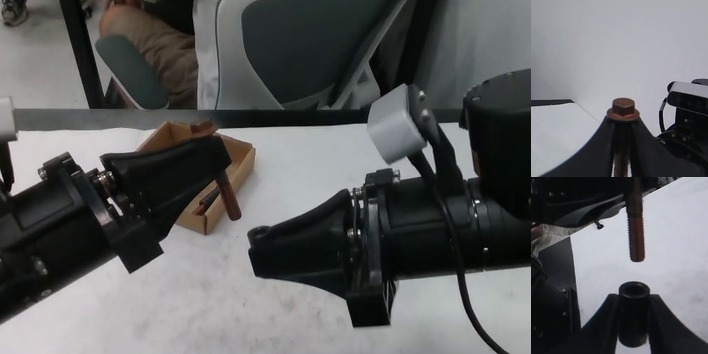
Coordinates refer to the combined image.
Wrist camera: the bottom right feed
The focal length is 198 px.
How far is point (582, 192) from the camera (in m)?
0.128
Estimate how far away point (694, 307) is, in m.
0.356
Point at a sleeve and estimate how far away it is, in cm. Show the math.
Position in the image: (634, 317)
Edge pixels: (632, 347), (634, 281)
Size in pixels = √((634 − 632)² + (347 − 281)²) = 66 px
Real size ≈ 3.7 cm
Depth = focal length × real size ÷ size in pixels = 198 × 3.7 ÷ 66 = 11.1 cm
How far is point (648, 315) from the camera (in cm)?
11.0
